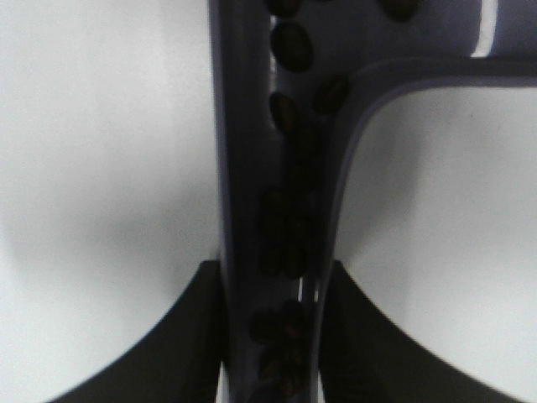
The physical width of the coffee beans comes out to eleven millimetres.
